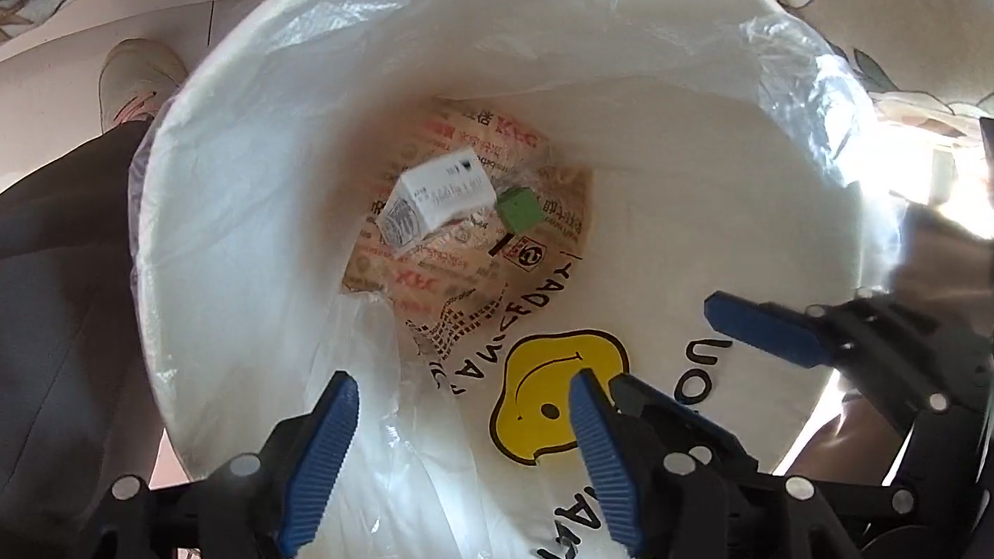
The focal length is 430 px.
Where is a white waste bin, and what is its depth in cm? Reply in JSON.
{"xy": [236, 100], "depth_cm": 7.2}
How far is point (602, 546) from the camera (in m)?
0.173
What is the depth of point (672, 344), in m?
0.230
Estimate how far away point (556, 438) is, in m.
0.228
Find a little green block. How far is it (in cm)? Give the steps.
Location: (519, 212)
Opposite edges: (507, 188), (531, 228)
Size in the image = √((531 − 507)² + (228 − 188)²) = 47 px
True size ≈ 3.9 cm
Depth = focal length × true size ÷ size in the image = 430 × 3.9 ÷ 47 = 35.7 cm
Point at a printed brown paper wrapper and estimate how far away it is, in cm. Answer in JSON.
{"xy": [462, 291], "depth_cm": 37.1}
